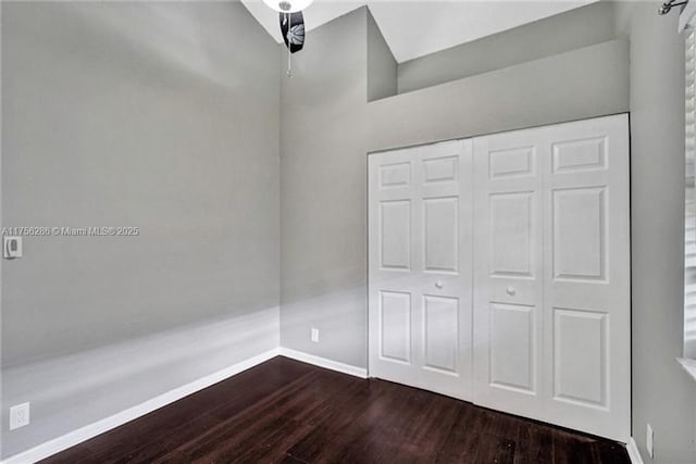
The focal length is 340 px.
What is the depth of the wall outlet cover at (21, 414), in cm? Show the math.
Endpoints: (19, 403), (19, 428)
True size ≈ 13.7 cm
Size in pixels = 428 − 403 = 25 px
Depth = focal length × true size / size in pixels = 340 × 13.7 / 25 = 186.3 cm
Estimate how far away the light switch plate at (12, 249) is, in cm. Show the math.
Endpoints: (12, 235), (12, 259)
True size ≈ 13.0 cm
Size in pixels = 259 − 235 = 24 px
Depth = focal length × true size / size in pixels = 340 × 13.0 / 24 = 184.2 cm
